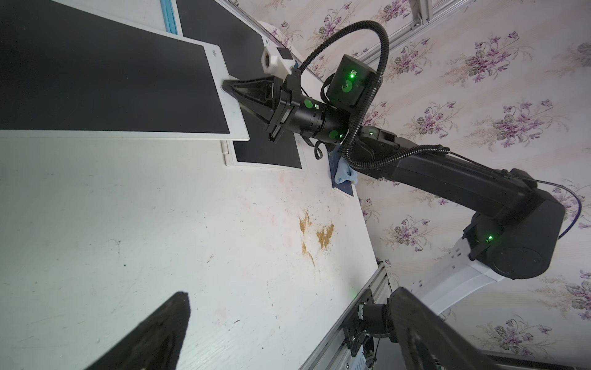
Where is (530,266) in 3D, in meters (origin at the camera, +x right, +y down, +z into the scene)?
(0.324, 0.107, 0.280)

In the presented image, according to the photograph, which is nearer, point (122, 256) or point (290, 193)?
point (122, 256)

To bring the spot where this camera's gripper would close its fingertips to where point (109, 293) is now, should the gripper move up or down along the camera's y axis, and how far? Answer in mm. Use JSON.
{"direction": "down", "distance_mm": 45}

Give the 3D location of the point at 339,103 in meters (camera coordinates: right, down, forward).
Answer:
(0.073, -0.113, 0.317)

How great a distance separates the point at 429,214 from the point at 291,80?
0.696 meters

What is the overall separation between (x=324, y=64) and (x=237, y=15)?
43.9 cm

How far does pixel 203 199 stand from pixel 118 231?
98 millimetres

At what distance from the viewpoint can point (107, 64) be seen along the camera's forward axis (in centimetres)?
23.6

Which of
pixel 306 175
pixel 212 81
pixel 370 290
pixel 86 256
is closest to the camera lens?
pixel 86 256

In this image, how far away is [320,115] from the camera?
32.2 cm

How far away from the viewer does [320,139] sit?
0.344 meters

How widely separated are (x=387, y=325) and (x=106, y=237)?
546mm

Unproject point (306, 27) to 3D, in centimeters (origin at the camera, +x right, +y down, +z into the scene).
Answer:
(4.8, -46.5, 66.5)

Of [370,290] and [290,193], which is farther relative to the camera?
[370,290]

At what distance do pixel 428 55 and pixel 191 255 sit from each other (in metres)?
0.929

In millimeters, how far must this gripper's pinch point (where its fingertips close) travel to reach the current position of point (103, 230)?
210

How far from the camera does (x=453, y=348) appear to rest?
62mm

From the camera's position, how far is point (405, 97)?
2.559 ft

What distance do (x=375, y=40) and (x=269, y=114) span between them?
712 mm

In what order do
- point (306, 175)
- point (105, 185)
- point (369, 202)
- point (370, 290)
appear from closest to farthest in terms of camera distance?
point (105, 185)
point (306, 175)
point (370, 290)
point (369, 202)

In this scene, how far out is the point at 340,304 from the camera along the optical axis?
491 millimetres

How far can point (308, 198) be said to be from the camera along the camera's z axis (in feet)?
1.665

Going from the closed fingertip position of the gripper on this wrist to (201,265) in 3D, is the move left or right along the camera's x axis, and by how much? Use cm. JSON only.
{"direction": "left", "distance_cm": 11.5}

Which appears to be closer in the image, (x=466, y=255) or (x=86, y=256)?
(x=86, y=256)

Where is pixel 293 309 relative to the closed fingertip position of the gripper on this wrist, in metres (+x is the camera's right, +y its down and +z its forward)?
(0.003, 0.160, 0.272)

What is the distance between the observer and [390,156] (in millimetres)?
298

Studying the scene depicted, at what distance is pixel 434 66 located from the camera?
729mm
